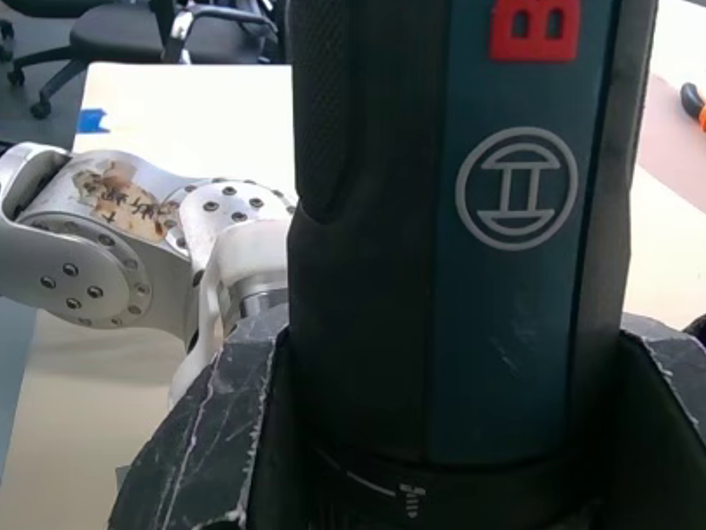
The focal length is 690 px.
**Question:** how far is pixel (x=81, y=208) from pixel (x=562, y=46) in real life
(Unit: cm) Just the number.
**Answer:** 22.2

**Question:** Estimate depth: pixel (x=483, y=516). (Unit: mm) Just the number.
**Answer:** 73

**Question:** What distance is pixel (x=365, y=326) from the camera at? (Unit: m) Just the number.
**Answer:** 0.069

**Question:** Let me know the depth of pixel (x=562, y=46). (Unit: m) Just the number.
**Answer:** 0.058

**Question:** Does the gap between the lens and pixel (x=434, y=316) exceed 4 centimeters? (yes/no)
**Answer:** Yes.

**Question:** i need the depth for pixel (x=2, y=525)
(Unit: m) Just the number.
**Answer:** 0.231

